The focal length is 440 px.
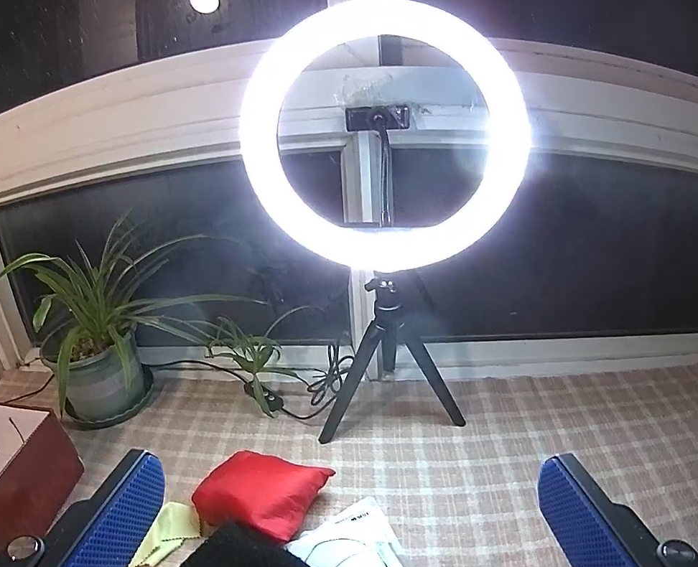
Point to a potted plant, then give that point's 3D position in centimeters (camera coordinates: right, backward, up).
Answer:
(97, 370), at (-32.8, -50.2, -10.7)

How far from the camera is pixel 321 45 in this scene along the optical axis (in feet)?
1.102

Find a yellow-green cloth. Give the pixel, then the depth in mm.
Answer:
(163, 533), 370 mm

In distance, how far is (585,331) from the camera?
2.104 feet

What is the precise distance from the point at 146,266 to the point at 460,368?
48.0cm

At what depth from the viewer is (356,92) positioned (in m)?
0.464

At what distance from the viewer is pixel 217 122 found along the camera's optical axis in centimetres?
48.6

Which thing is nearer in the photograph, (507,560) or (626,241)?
(507,560)

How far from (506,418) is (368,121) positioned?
395mm

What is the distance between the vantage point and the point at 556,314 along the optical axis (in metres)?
0.634

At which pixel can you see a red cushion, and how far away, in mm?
(258, 494), 380 mm

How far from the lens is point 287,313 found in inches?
24.83

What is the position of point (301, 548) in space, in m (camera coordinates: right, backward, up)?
(-0.042, -0.341, -0.234)

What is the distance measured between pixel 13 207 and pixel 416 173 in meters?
0.661

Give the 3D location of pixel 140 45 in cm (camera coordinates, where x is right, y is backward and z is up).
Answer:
(-26.8, -47.0, 31.6)

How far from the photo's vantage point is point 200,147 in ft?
1.652

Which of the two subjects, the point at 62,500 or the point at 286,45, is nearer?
the point at 286,45

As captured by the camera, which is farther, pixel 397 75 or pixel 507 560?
pixel 397 75

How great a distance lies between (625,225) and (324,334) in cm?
49.1

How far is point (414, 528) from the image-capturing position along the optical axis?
0.384 meters

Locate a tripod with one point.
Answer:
(384, 130)
